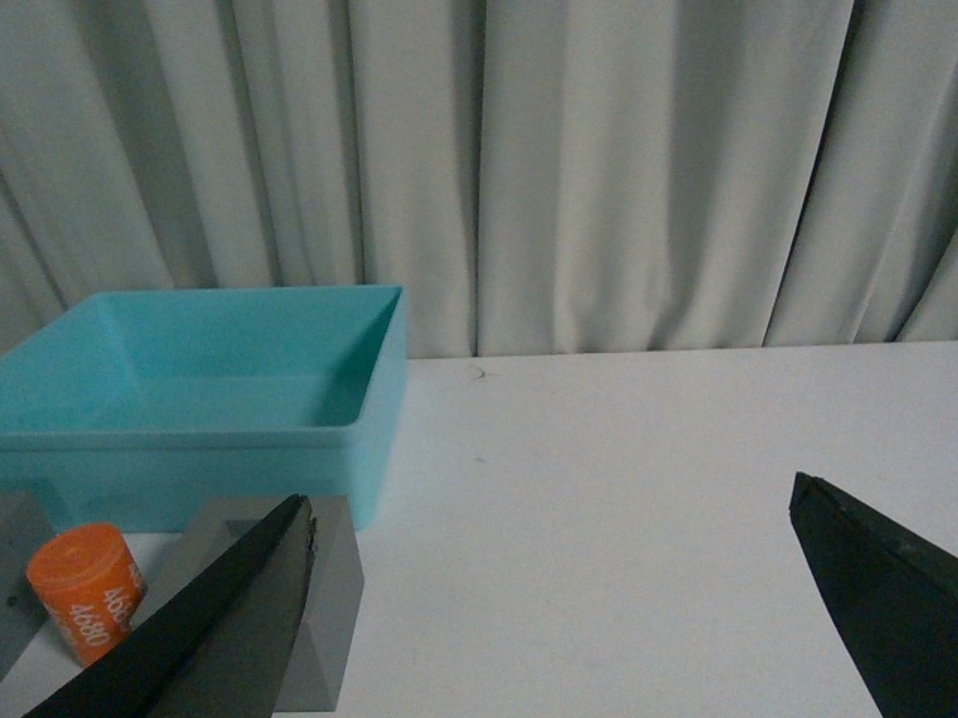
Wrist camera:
> Moving the center of a region of interest from the square-recess cube at (322, 614) over to the cylinder at (89, 591), is the horizontal move to the left or right?
left
> In standard image pixel coordinates, would the check x(the cylinder at (89, 591)) > x(the square-recess cube at (322, 614)) pass?
no
